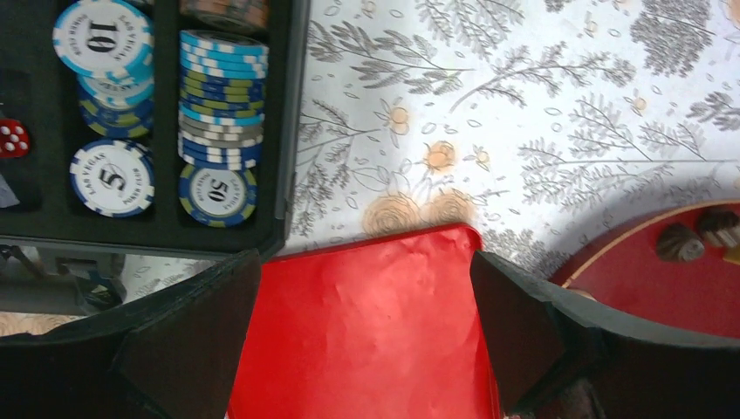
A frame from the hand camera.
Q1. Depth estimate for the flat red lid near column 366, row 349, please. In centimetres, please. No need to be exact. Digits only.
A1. 28

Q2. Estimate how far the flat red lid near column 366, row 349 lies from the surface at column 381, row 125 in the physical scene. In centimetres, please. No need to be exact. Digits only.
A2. 16

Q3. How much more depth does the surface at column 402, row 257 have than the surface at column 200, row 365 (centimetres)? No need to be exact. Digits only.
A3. 17

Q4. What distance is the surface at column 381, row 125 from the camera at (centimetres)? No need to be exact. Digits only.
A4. 24

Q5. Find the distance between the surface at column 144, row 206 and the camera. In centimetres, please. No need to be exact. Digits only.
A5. 19

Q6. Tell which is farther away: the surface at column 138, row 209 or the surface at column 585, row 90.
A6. surface at column 585, row 90

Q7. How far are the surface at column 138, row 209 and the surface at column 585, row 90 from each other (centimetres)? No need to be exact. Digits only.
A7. 29

